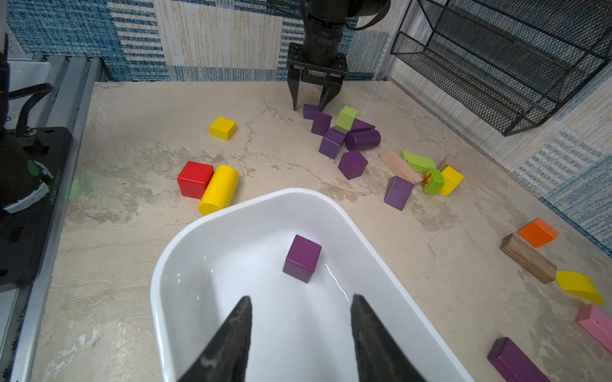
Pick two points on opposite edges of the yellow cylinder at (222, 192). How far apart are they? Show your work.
Real size ~ 2.9 cm
Edge pixels: (207, 186), (231, 197)
Size in the image = sqrt((231 - 207)**2 + (197 - 186)**2) = 26 px
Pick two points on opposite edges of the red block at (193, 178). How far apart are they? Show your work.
Real size ~ 3.4 cm
Edge pixels: (180, 172), (207, 185)
Size in the image = sqrt((207 - 180)**2 + (185 - 172)**2) = 30 px
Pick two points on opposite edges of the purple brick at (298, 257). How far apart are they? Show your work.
Real size ~ 2.9 cm
Edge pixels: (288, 253), (316, 264)
Size in the image = sqrt((316 - 288)**2 + (264 - 253)**2) = 30 px
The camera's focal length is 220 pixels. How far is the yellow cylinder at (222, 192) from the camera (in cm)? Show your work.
Depth = focal length * real size / size in the image = 220 * 2.9 / 26 = 24.5 cm
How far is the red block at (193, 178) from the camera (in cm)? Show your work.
Depth = focal length * real size / size in the image = 220 * 3.4 / 30 = 24.9 cm
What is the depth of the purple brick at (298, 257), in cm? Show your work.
Depth = focal length * real size / size in the image = 220 * 2.9 / 30 = 21.3 cm
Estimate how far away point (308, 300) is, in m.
0.215
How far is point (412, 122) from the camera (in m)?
0.509
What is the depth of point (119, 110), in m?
0.332
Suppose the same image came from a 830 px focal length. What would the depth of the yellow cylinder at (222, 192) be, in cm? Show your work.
Depth = focal length * real size / size in the image = 830 * 2.9 / 26 = 92.6 cm
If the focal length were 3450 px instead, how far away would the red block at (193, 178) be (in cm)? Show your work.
Depth = focal length * real size / size in the image = 3450 * 3.4 / 30 = 391.0 cm
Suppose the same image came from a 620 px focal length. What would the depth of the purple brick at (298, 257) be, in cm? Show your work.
Depth = focal length * real size / size in the image = 620 * 2.9 / 30 = 59.9 cm
